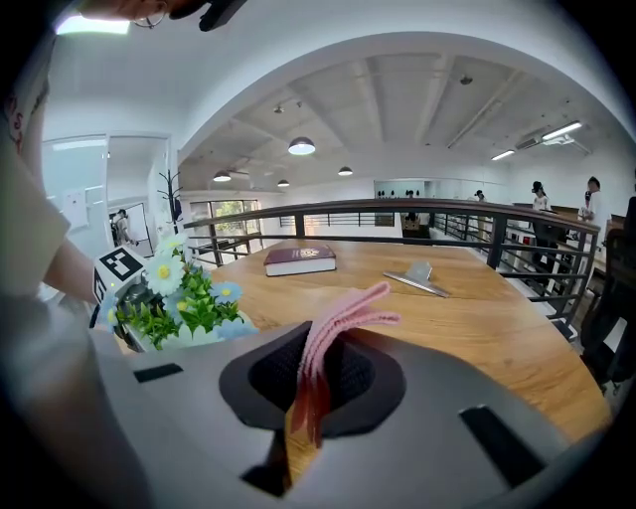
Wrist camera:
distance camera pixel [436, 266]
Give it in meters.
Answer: 0.42 meters
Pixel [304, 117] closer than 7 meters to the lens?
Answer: Yes
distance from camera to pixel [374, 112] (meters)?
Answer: 3.05 meters
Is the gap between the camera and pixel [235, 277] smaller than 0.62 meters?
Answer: Yes
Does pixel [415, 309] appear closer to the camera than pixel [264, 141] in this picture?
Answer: Yes
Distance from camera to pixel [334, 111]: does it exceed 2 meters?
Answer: Yes
